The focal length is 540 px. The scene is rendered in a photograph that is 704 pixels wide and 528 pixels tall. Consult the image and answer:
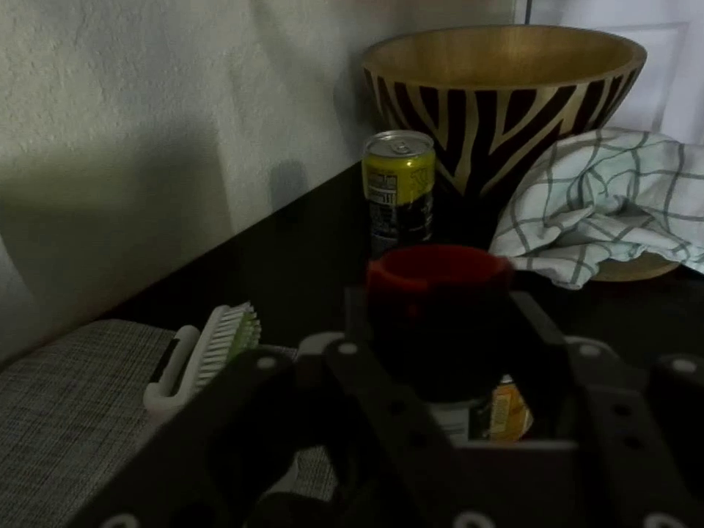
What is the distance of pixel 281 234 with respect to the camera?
0.621 meters

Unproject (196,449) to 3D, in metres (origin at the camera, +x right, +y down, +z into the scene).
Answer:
(-0.026, 0.031, 0.090)

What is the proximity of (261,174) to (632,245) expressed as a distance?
0.394 meters

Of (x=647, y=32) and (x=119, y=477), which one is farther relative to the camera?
(x=647, y=32)

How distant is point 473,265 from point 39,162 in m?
0.392

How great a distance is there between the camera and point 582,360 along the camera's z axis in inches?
4.88

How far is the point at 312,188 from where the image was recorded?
0.716 m

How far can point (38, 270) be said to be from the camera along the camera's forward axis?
0.445 m

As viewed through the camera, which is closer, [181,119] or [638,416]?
[638,416]

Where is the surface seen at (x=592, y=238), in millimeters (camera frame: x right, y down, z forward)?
(222, -23, 504)

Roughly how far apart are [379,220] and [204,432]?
352 millimetres

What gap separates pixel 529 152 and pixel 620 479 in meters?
0.529

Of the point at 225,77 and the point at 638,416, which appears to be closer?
the point at 638,416

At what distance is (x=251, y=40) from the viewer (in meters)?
0.554

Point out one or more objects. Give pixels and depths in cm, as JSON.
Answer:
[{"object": "zebra-striped wooden bowl", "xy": [510, 132], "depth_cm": 54.2}, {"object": "drink can", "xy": [400, 184], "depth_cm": 41.4}]

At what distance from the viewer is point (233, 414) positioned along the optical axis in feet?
0.325

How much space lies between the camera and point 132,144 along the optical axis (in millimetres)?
480

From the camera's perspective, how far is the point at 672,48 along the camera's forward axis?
120.6cm
